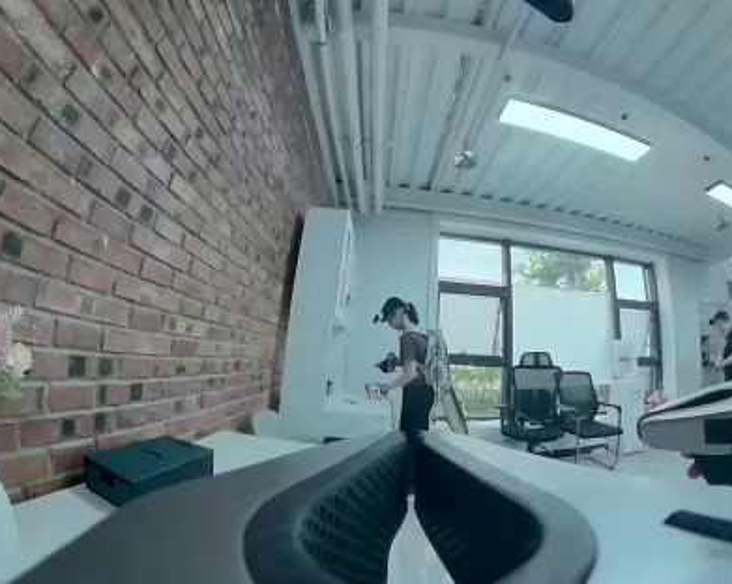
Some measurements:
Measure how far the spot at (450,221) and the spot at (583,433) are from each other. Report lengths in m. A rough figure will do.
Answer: 2.67 metres
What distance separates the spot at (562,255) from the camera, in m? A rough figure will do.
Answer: 3.36 metres
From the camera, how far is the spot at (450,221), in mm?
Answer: 3196 millimetres
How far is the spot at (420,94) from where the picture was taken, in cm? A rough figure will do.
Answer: 194 centimetres
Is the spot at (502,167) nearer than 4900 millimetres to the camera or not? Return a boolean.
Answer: true
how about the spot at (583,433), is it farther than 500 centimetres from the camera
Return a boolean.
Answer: false
